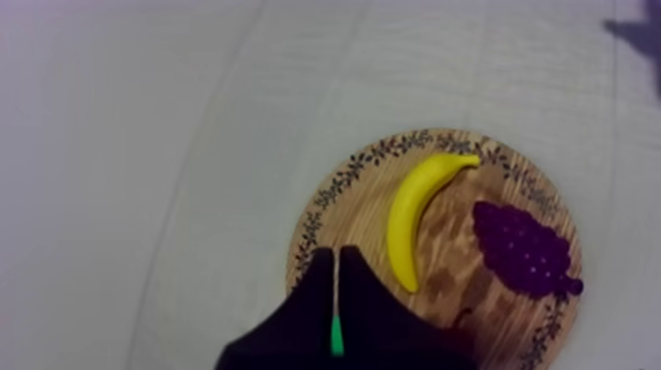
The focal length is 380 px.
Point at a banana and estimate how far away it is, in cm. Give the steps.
Position in the image: (432, 173)
Endpoints: (392, 270), (449, 153)
Size in pixels = √((449 − 392)² + (270 − 153)²) = 130 px
Physical size ≈ 13.6 cm
Distance from the camera = focal length × physical size / size in pixels = 380 × 13.6 / 130 = 39.8 cm
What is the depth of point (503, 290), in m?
0.356
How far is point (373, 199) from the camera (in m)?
0.432
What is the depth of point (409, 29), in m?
0.479
